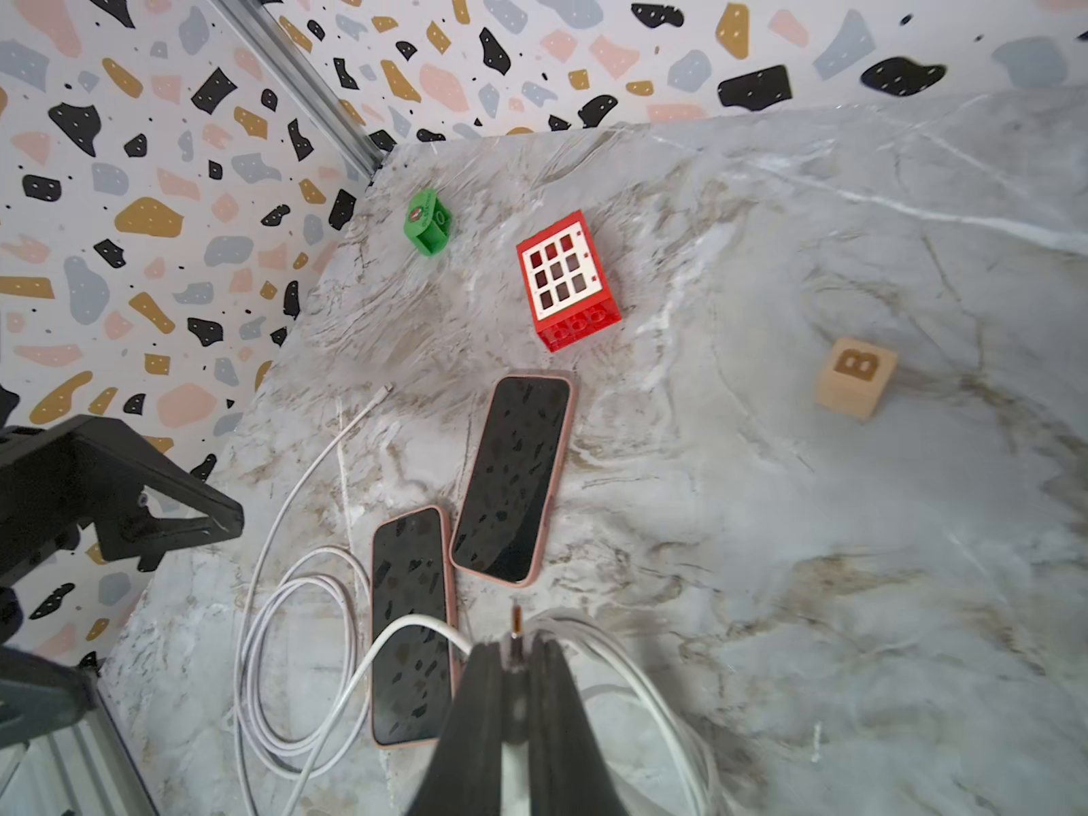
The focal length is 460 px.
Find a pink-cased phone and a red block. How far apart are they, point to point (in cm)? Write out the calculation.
Pink-cased phone: at (538, 548), depth ≈ 31.9 cm
Red block: at (570, 296), depth ≈ 35.7 cm
Gap in the image plane ≈ 17.5 cm
Depth gap = 35.7 - 31.9 = 3.8 cm
Straight-line distance = √(gap in the image plane² + depth gap²) = √(17.5² + 3.8²) = 17.9 cm
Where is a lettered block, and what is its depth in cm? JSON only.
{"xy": [861, 364], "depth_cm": 25.1}
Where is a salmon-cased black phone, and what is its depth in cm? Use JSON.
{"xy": [412, 568], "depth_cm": 35.6}
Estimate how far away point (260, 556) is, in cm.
45.3
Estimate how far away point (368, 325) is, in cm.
51.7
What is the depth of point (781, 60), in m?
0.363
